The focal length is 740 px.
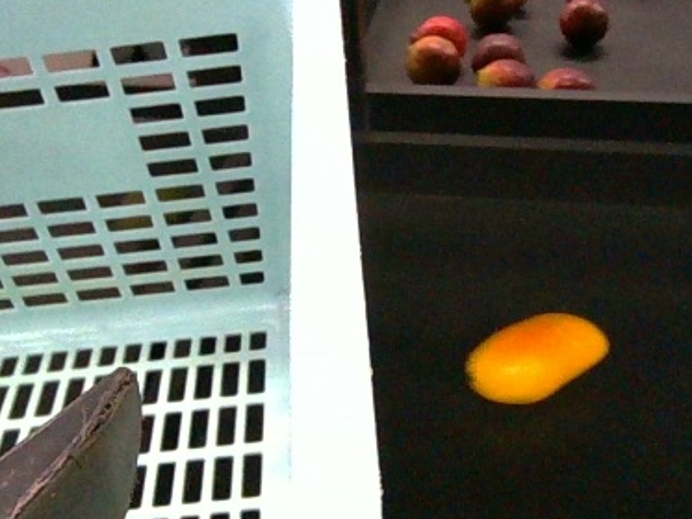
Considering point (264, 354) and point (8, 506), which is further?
point (264, 354)

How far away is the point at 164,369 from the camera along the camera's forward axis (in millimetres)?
388

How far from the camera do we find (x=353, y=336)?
17.5 cm

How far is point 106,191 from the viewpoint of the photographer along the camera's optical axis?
0.359 metres

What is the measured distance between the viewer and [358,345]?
0.569 feet

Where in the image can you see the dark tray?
(681, 319)

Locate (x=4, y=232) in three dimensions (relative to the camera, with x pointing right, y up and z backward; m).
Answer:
(-0.174, 0.014, -0.385)

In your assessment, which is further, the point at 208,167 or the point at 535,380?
the point at 535,380

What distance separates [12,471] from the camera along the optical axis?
7.9 centimetres

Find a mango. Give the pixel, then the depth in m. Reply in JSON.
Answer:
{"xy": [538, 354], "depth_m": 0.529}

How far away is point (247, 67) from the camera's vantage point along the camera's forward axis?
0.319m

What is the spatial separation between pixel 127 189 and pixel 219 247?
0.054 meters

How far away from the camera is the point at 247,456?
360 millimetres

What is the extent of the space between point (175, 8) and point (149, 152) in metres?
0.071

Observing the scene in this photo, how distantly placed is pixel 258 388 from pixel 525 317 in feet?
0.918

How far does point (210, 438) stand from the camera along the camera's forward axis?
362 millimetres

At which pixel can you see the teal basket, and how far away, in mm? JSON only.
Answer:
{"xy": [69, 152], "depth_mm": 346}

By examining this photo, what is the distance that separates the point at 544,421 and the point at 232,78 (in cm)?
33.2

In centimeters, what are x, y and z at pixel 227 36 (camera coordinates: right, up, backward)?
(-5.1, 9.6, -31.7)

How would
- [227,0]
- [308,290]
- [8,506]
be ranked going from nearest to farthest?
[8,506]
[308,290]
[227,0]
